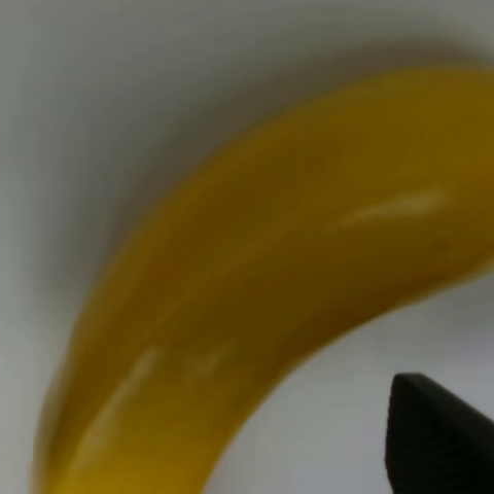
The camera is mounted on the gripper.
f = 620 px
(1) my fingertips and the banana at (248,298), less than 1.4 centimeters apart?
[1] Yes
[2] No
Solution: 2
